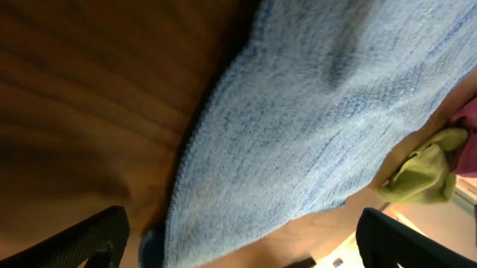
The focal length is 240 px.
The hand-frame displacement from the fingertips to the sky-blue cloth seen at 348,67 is 5.6 cm right, 4.9 cm up and 5.5 cm forward.
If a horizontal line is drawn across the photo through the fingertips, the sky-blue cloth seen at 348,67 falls above it.
